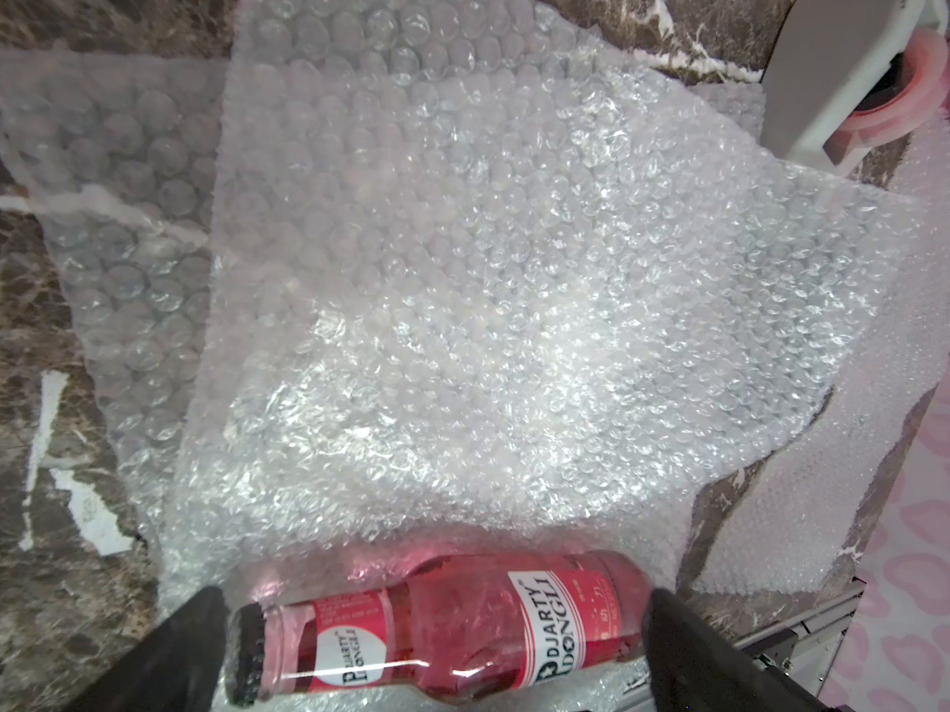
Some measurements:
With 6.4 centimeters more along my pointing direction, would I still be short of the bubble wrap sheet near (x=497, y=283)? Return a boolean. Answer: true
How far should the hand move laterally to line up with the bubble wrap sheet near (x=497, y=283)? Roughly is fine. Answer in a sentence. Answer: The left-right offset of the bubble wrap sheet near (x=497, y=283) with respect to the end effector is 3 centimeters to the right.
After going 10 centimeters forward, am I still short of the pink-red wine bottle near (x=431, y=637)? Return a boolean. Answer: false
Shift needed to aim at the pink-red wine bottle near (x=431, y=637), excluding any forward motion? Roughly is fine. Answer in a sentence. Answer: For the TCP to aim directly at the pink-red wine bottle near (x=431, y=637), the required in-plane correction is 0 centimeters to the left and 7 centimeters down.
Using the camera on the wrist, should the hand be nudged up or down to point right at the bubble wrap sheet near (x=497, y=283)? Answer in a sentence. Answer: The gripper, to aim squarely at the bubble wrap sheet near (x=497, y=283), must move in the image up.
